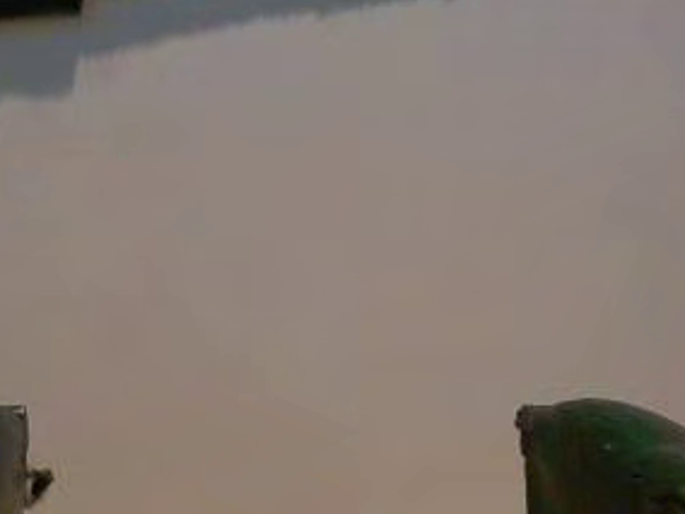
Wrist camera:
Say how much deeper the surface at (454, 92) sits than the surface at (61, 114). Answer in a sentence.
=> It's 8.4 cm deeper.
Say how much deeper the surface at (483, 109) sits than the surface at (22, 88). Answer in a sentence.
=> It's 11.6 cm deeper.
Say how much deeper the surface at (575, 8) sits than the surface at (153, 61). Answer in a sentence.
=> It's 7.9 cm deeper.
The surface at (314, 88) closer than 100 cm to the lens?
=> yes
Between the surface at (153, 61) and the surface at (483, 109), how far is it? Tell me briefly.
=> Just about 19.0 cm.
